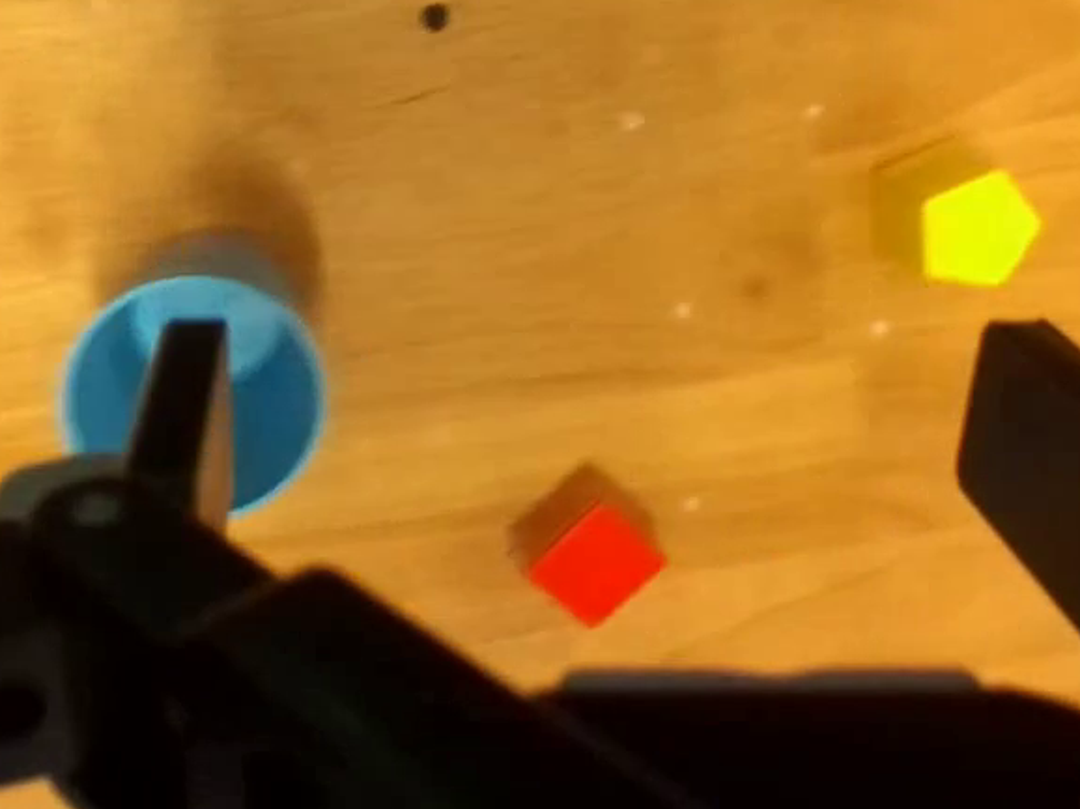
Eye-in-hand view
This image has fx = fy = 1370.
(1) Can I get the width of the red block seen at (595, 561)?
(A) 13.8 centimetres
(B) 8.5 centimetres
(C) 3.3 centimetres
(D) 5.3 centimetres
Solution: (D)
(2) How much distance separates the camera from the blue cup seen at (277, 391)?
(A) 22.3 centimetres
(B) 32.5 centimetres
(C) 47.3 centimetres
(D) 15.3 centimetres
Solution: (C)
(3) Work out how far the red block seen at (595, 561) is from the camera's viewpoint.
(A) 114.7 centimetres
(B) 52.6 centimetres
(C) 24.1 centimetres
Solution: (B)
(4) What's the as-the-crow-flies distance from the blue cup seen at (277, 391) to the red block seen at (595, 561)?
(A) 7.1 centimetres
(B) 3.4 centimetres
(C) 14.7 centimetres
(D) 30.5 centimetres
Solution: (C)
